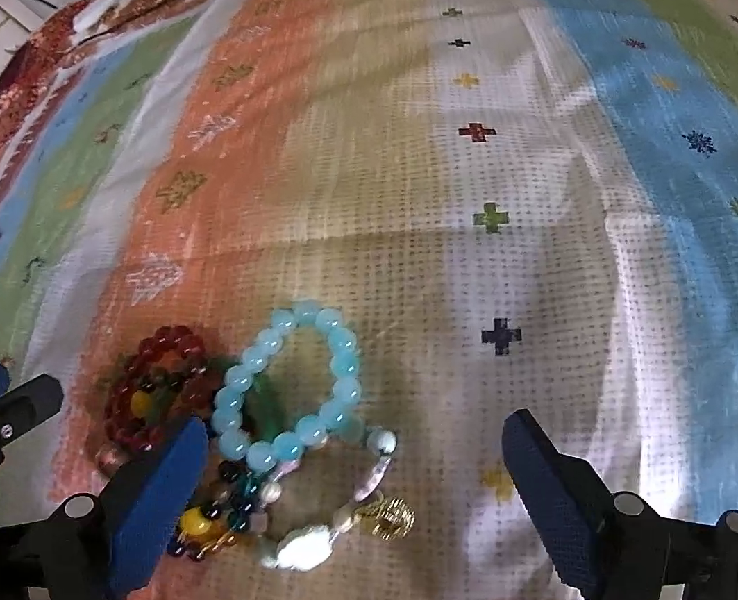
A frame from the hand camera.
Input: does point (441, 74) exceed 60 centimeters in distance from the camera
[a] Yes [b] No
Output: [b]
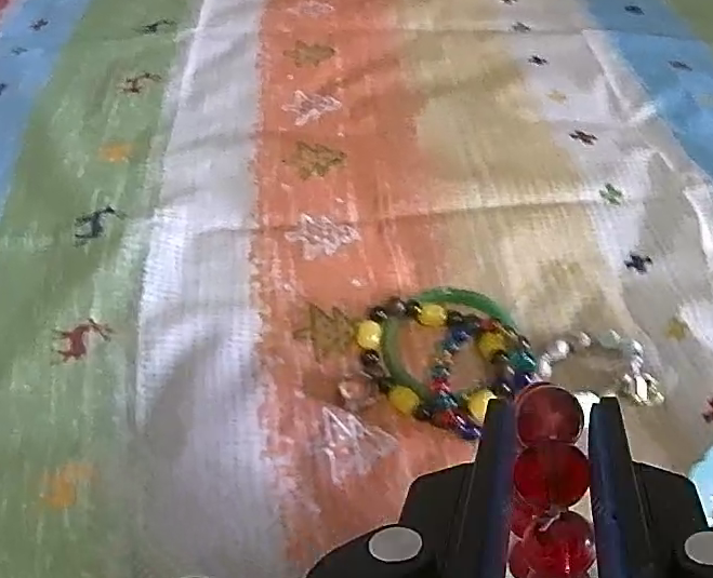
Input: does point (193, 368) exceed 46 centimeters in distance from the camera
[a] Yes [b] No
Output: [b]
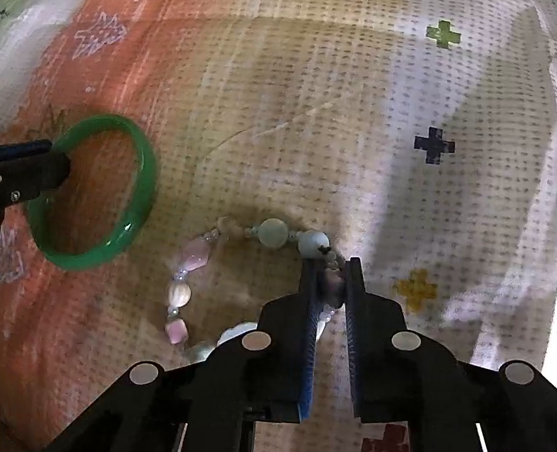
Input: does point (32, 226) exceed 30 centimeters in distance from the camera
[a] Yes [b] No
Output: [b]
